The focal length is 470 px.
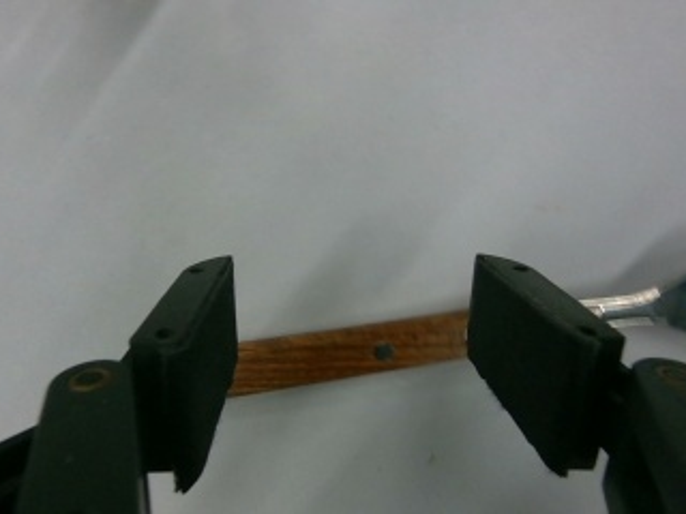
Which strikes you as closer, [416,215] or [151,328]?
[151,328]

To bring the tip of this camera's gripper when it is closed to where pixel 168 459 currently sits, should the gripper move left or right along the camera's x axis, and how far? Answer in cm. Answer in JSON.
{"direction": "left", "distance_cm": 2.9}

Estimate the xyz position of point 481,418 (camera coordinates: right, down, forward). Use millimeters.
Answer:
(43, 50, 147)

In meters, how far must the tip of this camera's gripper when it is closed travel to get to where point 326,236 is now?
0.04

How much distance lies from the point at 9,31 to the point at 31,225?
0.212 feet

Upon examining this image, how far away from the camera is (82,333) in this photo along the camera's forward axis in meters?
0.15

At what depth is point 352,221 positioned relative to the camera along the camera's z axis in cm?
14.6

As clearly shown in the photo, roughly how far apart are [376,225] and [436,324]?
3.6 cm

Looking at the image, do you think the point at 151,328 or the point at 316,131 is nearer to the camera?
the point at 151,328

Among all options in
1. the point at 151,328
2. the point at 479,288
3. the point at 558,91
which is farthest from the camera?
the point at 558,91

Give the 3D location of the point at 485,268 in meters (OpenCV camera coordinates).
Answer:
(0.029, 0.002, 0.098)

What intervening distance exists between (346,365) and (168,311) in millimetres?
82

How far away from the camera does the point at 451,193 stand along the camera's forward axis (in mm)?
144

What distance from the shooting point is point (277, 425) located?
149 millimetres

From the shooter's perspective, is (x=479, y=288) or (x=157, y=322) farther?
(x=479, y=288)

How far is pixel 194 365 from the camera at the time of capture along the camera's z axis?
0.229 feet

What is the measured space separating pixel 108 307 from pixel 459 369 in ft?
0.38

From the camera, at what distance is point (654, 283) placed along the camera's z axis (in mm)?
143

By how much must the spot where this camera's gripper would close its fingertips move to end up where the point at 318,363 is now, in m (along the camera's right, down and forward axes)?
(-0.011, 0.026, 0.034)

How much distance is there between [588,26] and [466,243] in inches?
2.85

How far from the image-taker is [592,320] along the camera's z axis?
77 millimetres

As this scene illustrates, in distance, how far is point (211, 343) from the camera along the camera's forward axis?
0.08 metres

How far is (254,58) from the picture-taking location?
144 mm

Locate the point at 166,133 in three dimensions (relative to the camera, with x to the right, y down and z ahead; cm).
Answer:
(-5.7, -4.0, 14.7)

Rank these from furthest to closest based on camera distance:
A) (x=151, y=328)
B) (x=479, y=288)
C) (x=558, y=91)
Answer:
(x=558, y=91)
(x=479, y=288)
(x=151, y=328)

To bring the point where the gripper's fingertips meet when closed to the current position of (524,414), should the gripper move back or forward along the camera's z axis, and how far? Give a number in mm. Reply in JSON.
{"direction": "back", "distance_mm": 28}

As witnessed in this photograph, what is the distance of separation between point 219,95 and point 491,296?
0.10 metres
